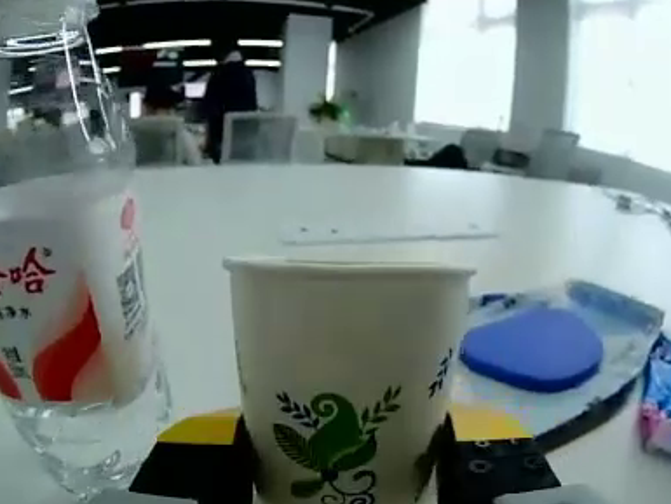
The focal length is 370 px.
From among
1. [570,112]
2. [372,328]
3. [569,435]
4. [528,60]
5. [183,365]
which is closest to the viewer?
[372,328]

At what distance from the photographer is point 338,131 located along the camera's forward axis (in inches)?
130.06

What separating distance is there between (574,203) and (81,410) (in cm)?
97.4

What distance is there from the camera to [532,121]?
265.1cm

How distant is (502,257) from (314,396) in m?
0.36

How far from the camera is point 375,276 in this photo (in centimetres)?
6.9

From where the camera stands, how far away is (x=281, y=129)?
206.4 centimetres

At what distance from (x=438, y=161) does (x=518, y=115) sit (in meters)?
1.02

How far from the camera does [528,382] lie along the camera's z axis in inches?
6.56

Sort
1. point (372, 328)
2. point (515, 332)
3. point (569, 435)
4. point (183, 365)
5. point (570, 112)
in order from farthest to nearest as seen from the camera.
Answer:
point (570, 112)
point (515, 332)
point (183, 365)
point (569, 435)
point (372, 328)

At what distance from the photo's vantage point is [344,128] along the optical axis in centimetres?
344.6

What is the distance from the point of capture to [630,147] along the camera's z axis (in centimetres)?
181.9

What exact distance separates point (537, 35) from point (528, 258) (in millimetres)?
3089

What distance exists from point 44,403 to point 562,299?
12.63 inches

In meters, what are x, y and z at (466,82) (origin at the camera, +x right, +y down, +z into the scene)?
(1.365, -1.761, 3.405)

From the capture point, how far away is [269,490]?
3.28 inches

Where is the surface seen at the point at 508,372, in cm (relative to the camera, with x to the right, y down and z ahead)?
(9.1, 6.3, 17.3)

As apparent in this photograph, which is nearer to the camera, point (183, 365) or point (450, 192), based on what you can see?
point (183, 365)

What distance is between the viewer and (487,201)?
0.67 metres

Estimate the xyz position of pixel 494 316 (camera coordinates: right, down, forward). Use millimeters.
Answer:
(109, 44, 236)

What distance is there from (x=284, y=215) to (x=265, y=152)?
173.8 centimetres

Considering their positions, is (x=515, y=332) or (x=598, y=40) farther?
(x=598, y=40)

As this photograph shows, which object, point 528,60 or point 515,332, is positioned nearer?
point 515,332
